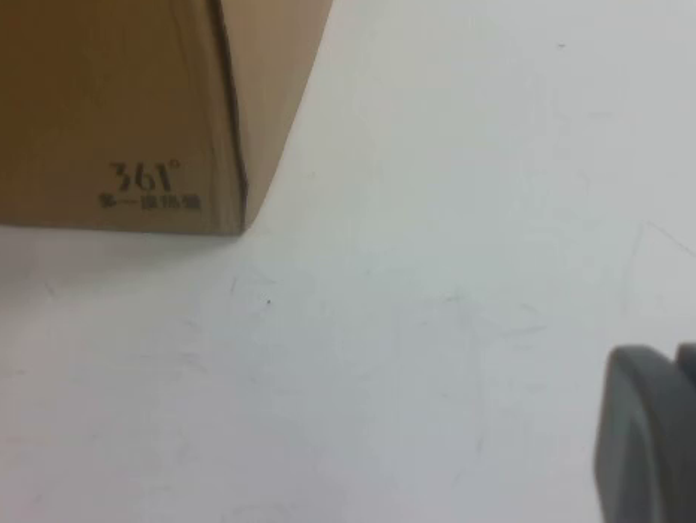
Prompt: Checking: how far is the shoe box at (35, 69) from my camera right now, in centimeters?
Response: 27.9 centimeters.

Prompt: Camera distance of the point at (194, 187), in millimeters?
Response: 306 millimeters.

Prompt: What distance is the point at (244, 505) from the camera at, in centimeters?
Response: 24.6 centimeters.

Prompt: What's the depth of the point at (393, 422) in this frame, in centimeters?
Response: 26.2 centimeters.

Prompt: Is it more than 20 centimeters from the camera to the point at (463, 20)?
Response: Yes.

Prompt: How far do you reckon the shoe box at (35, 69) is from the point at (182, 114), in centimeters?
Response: 4.8 centimeters.

